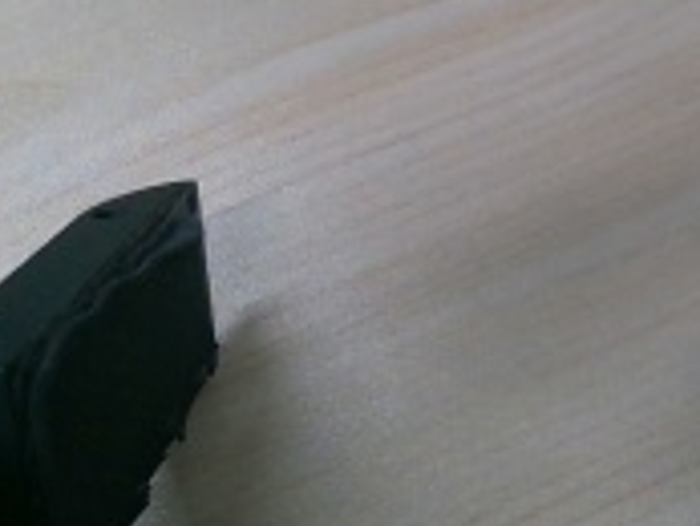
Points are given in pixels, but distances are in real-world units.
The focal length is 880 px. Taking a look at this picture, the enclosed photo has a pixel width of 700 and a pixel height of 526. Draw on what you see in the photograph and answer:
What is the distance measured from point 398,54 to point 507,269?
0.122 feet

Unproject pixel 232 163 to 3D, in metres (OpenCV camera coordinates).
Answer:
(-0.015, -0.014, 0.122)

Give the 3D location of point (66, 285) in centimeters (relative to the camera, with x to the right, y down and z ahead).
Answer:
(-2.3, 0.2, 7.6)

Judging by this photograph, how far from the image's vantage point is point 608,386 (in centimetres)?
10.3

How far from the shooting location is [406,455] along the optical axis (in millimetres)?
103

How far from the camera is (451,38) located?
0.414ft

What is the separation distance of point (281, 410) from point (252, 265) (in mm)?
20

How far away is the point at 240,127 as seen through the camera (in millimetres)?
124

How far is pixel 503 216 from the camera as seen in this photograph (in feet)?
0.37

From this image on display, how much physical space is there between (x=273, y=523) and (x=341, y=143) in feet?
0.16

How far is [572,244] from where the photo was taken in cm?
11.1

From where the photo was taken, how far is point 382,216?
11.6 centimetres

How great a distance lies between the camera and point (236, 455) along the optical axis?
10.6 cm

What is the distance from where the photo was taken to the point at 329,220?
0.12m

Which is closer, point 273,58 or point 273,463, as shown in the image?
point 273,463

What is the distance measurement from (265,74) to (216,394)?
4.7 centimetres

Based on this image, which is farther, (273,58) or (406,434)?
(273,58)

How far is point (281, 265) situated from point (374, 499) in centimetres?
3.2

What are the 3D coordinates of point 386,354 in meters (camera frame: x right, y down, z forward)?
(0.005, 0.011, 0.108)

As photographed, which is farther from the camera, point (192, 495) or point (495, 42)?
point (495, 42)

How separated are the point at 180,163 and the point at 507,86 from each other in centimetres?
4.6
